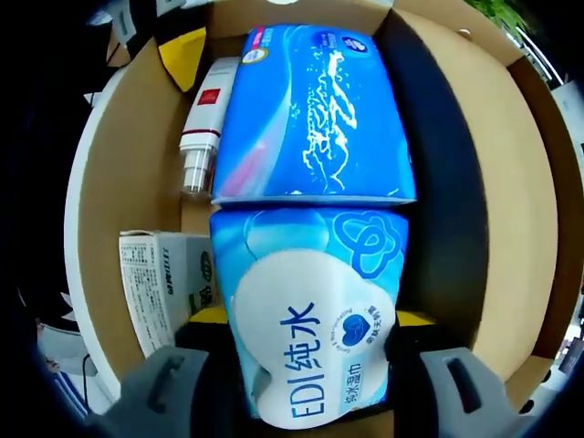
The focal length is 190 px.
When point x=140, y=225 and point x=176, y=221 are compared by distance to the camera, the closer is point x=140, y=225.
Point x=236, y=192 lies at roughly 7 centimeters from the camera.
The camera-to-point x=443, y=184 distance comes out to 7 centimeters.
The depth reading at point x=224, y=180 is 7 centimeters.
